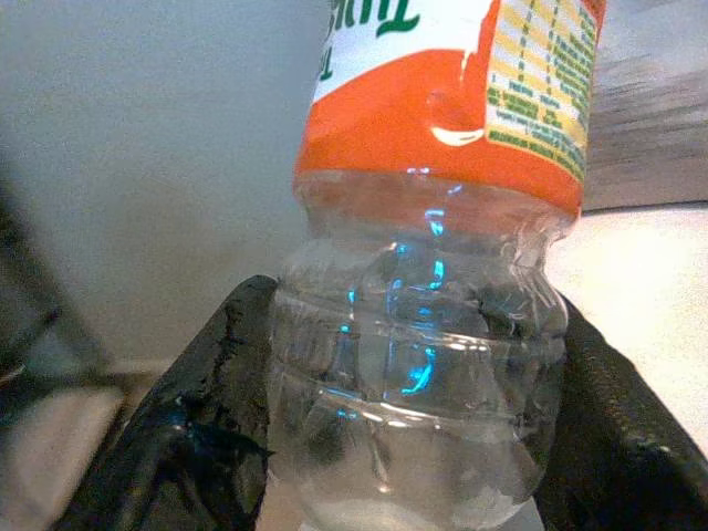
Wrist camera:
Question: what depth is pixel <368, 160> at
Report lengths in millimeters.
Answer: 66

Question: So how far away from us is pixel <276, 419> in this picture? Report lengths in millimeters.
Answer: 76

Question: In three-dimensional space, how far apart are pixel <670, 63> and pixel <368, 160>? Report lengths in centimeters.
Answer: 44.6

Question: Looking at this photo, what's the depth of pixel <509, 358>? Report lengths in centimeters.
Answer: 6.9

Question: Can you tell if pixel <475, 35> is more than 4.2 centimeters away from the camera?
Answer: Yes.

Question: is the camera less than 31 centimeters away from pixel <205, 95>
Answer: No.

